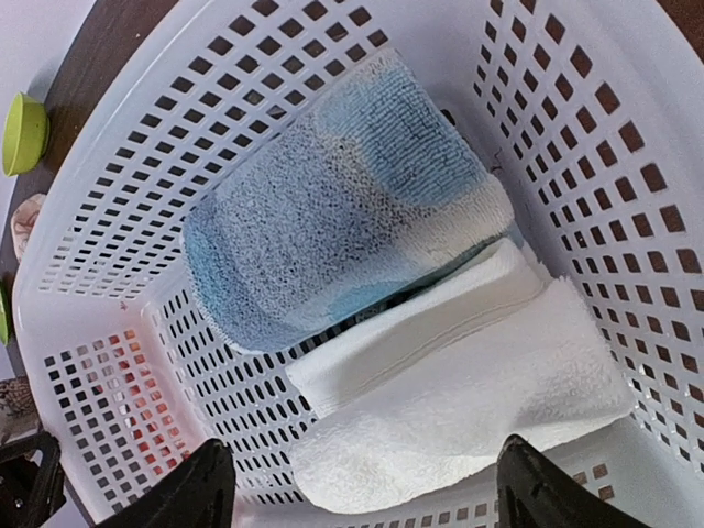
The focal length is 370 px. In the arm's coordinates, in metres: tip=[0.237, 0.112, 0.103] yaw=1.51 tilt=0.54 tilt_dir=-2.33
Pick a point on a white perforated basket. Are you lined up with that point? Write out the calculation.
White perforated basket: at (240, 72)
Spot straight below the gripper: (402, 412)
Offset right in the picture ≈ -0.058 m
Offset up in the picture ≈ 0.126 m
Picture right, in the arm's axes = (cos(yaw), sin(yaw)) = (cos(1.51), sin(1.51)) = (0.061, 0.998)
Picture up, in the arm's axes = (-sin(yaw), cos(yaw)) = (-0.998, 0.061)
Move = offset right * picture right + offset up * picture up = -0.058 * (0.061, 0.998) + 0.126 * (-0.998, 0.061) = (-0.129, -0.050) m
Target = tip + move = (0.237, 0.112) + (-0.129, -0.050) = (0.108, 0.062) m
Distance to move = sqrt((-0.129)^2 + (-0.050)^2) = 0.138 m
Lined up (within 0.02 m)? 0.138 >= 0.02, so no
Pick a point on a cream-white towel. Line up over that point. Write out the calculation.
Cream-white towel: at (536, 376)
Spot straight below the gripper: (402, 412)
Offset right in the picture ≈ 0.044 m
Offset up in the picture ≈ 0.015 m
Picture right, in the arm's axes = (cos(yaw), sin(yaw)) = (cos(1.51), sin(1.51)) = (0.061, 0.998)
Picture up, in the arm's axes = (-sin(yaw), cos(yaw)) = (-0.998, 0.061)
Move = offset right * picture right + offset up * picture up = 0.044 * (0.061, 0.998) + 0.015 * (-0.998, 0.061) = (-0.012, 0.045) m
Target = tip + move = (0.237, 0.112) + (-0.012, 0.045) = (0.225, 0.157) m
Distance to move = sqrt((-0.012)^2 + 0.045^2) = 0.047 m
Lined up before moving (within 0.02 m)? 0.047 >= 0.02, so no
